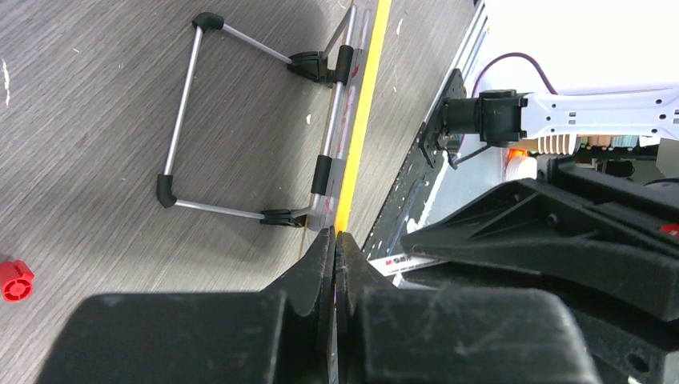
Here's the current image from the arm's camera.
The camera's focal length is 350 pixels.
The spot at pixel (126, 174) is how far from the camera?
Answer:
approximately 245 millimetres
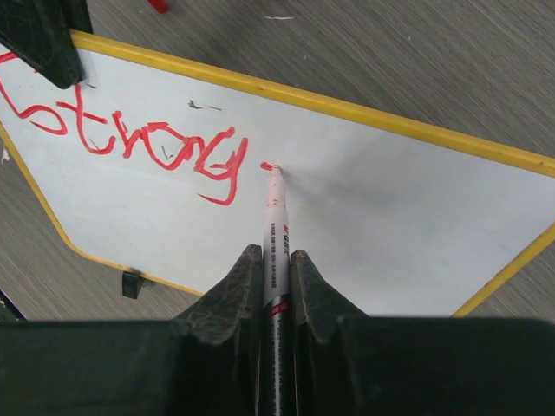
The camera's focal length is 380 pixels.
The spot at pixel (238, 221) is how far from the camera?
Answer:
approximately 221 millimetres
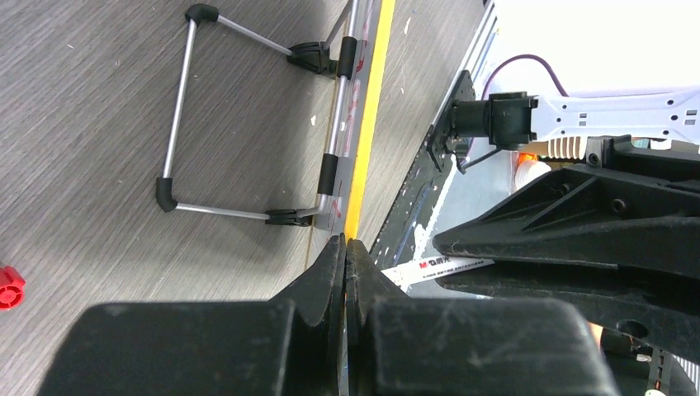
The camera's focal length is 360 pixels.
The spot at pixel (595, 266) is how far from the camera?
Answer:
approximately 154 millimetres
